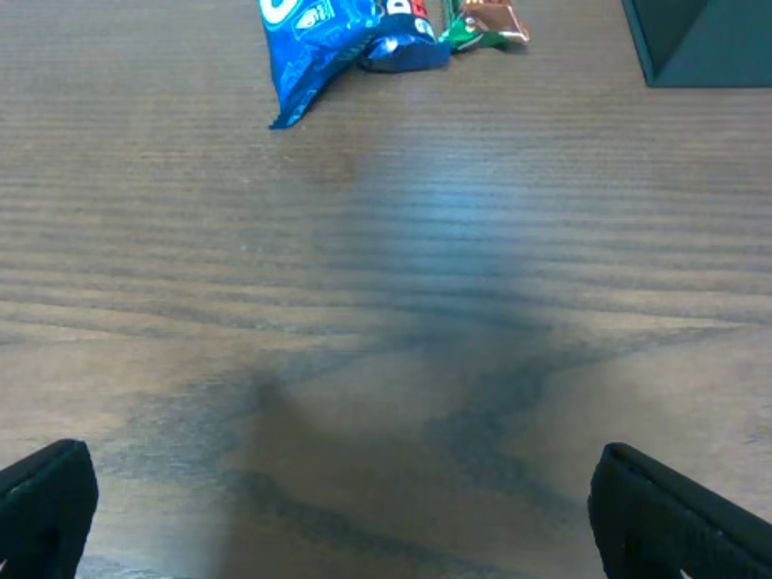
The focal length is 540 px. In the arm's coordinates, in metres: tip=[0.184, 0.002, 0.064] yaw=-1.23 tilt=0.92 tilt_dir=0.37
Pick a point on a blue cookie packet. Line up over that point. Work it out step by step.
Blue cookie packet: at (320, 12)
Going straight down, the gripper lands at: (342, 503)
Offset right in the image ≈ -0.008 m
Offset up in the image ≈ 0.163 m
Image right, in the arm's axes = (cos(yaw), sin(yaw)) = (cos(-1.23), sin(-1.23)) = (0.334, -0.942)
Image up, in the arm's axes = (-sin(yaw), cos(yaw)) = (0.942, 0.334)
Move = offset right × image right + offset up × image up = -0.008 × (0.334, -0.942) + 0.163 × (0.942, 0.334) = (0.151, 0.062) m
Goal = tip + move = (0.184, 0.002) + (0.151, 0.062) = (0.335, 0.064) m
Length of the move = √(0.151² + 0.062²) = 0.163 m
Lined up before the move (within 0.02 m)? 0.163 ≥ 0.02, so no
